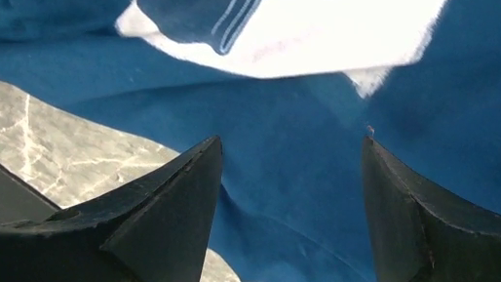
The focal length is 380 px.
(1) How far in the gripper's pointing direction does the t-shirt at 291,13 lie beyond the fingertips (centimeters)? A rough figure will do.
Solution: Estimated 7 cm.
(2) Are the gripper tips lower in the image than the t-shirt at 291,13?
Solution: Yes.
